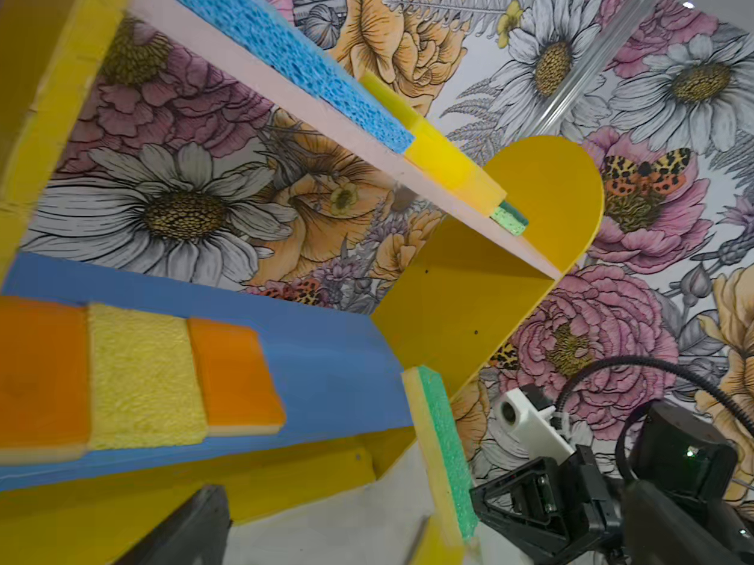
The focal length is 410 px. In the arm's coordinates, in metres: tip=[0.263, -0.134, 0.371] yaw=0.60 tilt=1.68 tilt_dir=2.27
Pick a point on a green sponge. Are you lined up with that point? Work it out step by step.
Green sponge: at (446, 449)
Going straight down, the gripper lands: below the picture
Error right in the picture ≈ 0.095 m
Error up in the picture ≈ 0.177 m
Picture right, in the arm's axes = (cos(yaw), sin(yaw)) = (cos(0.60), sin(0.60)) = (0.825, 0.565)
Picture up, in the arm's axes = (-sin(yaw), cos(yaw)) = (-0.565, 0.825)
Move = error right × picture right + error up × picture up = 0.095 × (0.825, 0.565) + 0.177 × (-0.565, 0.825) = (-0.022, 0.200) m
Target = tip + move = (0.263, -0.134) + (-0.022, 0.200) = (0.241, 0.066) m
Distance to move = √((-0.022)² + 0.200²) = 0.201 m
Lined up (within 0.02 m)? 0.201 ≥ 0.02, so no
